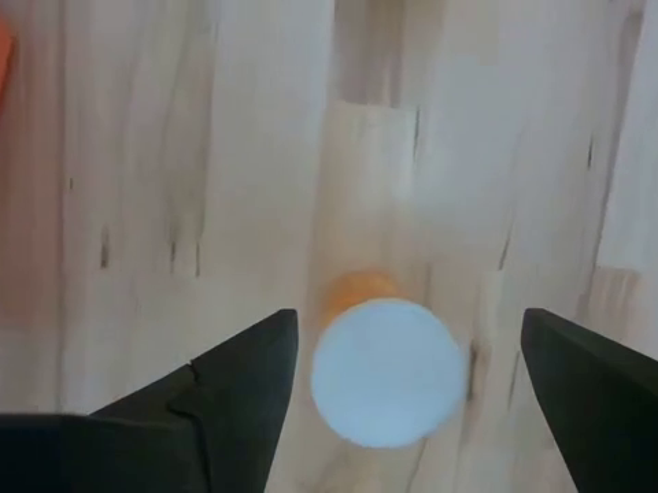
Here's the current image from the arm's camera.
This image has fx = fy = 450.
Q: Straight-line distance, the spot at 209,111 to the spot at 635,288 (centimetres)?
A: 20.5 centimetres.
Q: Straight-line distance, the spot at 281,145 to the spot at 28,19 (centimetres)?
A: 10.1 centimetres.
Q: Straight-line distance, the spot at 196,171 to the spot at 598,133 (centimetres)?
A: 17.2 centimetres.
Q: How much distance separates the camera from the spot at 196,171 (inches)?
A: 7.2 inches.
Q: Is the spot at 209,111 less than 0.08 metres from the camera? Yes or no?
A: No.
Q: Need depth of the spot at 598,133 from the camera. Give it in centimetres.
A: 18.5 centimetres.
